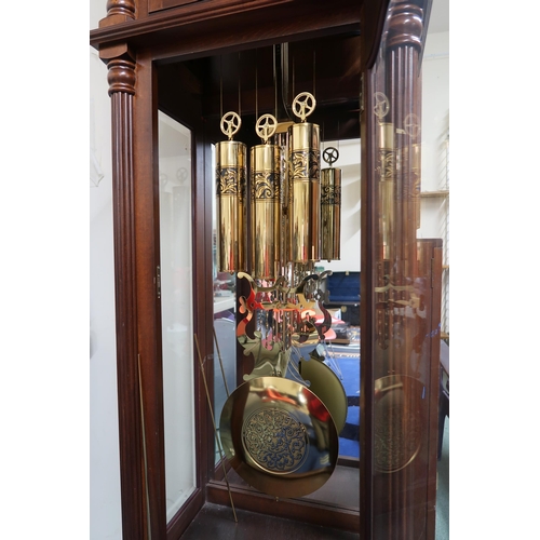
I need to know if the glass door panel at column 177, row 309 is closer than 2000 mm to the camera.
=> Yep.
I need to know if the engraved pendulum disc at column 279, row 436 is closer than 2000 mm to the camera.
=> Yep.
I need to know if the embossed brass weight at column 305, row 183 is closer than 450 mm to the camera.
=> Nope.
I need to know if pixel column 129, row 313 is closer than 300 mm to the camera.
=> Nope.
